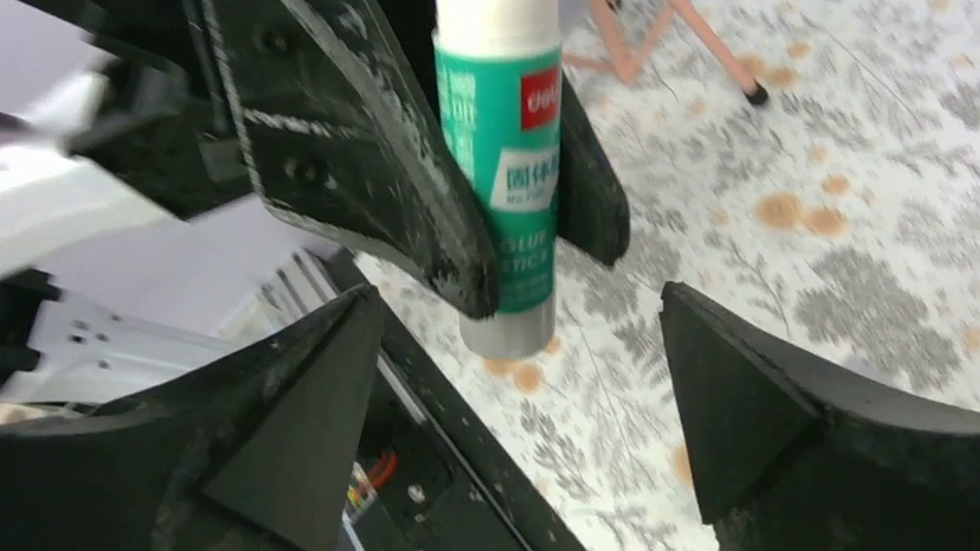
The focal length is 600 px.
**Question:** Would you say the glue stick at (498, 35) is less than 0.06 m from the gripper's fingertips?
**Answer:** no

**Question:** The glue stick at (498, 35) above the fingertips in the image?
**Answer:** yes

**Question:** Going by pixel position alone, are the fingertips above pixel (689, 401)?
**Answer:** yes

